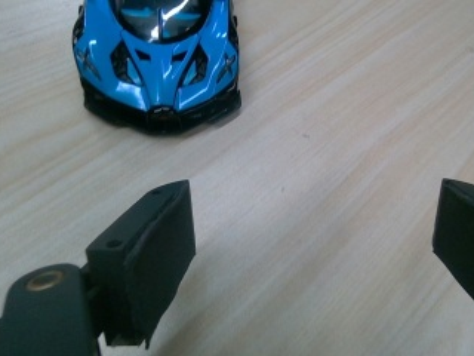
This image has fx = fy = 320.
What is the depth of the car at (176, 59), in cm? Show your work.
True size ≈ 6.5 cm
Endpoints: (76, 59), (239, 59)
Size in the image = 239 − 76 = 163 px
Depth = focal length × true size / size in the image = 320 × 6.5 / 163 = 12.8 cm
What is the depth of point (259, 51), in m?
0.179
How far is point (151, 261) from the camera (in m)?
0.070
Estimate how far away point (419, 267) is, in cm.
14.2
